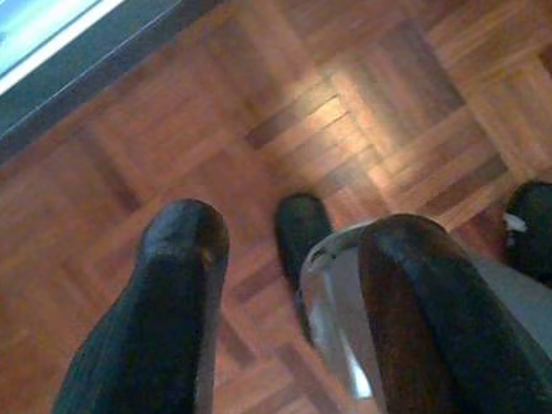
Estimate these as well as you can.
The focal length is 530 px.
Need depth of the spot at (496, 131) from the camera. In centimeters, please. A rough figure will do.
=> 63cm.
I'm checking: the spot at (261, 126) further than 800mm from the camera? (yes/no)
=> No.
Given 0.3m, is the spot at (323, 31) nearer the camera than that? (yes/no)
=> No.
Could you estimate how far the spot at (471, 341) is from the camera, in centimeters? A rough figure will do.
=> 7cm.
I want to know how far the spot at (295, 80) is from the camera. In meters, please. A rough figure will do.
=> 0.62m.
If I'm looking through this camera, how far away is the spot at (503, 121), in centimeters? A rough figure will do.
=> 63cm.
